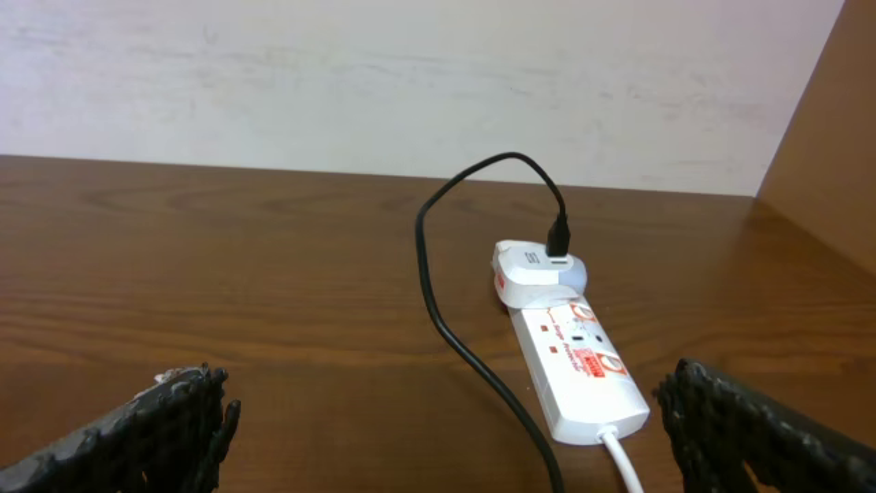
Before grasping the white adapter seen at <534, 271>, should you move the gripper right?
Yes.
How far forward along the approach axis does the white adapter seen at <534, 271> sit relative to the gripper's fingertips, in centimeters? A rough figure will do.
Approximately 23 centimeters.
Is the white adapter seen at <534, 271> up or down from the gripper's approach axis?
Down.
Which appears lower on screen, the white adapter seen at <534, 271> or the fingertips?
The fingertips.
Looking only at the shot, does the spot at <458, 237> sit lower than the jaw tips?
No.
